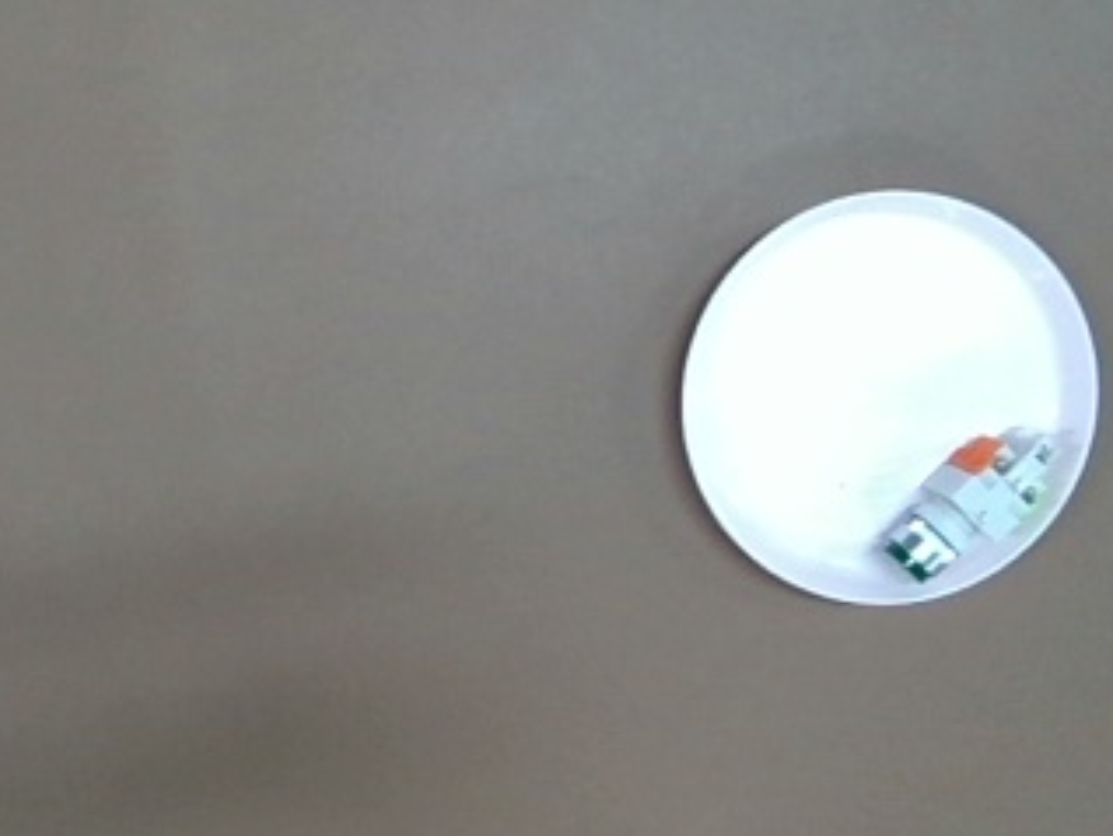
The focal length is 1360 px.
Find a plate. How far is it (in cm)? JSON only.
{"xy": [897, 327], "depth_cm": 60.9}
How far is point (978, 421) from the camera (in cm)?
61.4
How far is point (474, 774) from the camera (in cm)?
64.0
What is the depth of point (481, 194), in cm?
61.0
